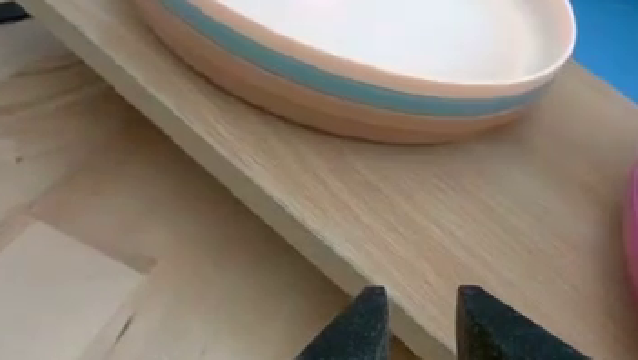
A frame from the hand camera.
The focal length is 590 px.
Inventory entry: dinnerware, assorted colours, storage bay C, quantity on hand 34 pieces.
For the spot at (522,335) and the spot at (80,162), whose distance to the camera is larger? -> spot at (80,162)
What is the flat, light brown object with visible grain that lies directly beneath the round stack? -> It is a wooden board or shelf.
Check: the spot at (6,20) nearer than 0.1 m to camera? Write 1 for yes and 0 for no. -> 0
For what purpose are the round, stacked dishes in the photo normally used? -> They are normally used for serving or holding food.
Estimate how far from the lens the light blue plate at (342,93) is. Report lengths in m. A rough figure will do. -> 0.19
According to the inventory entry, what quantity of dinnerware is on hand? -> The quantity on hand is 34 pieces.
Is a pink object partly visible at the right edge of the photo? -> Yes, it is partly visible.
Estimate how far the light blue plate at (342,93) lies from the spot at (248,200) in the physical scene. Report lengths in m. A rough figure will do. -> 0.04
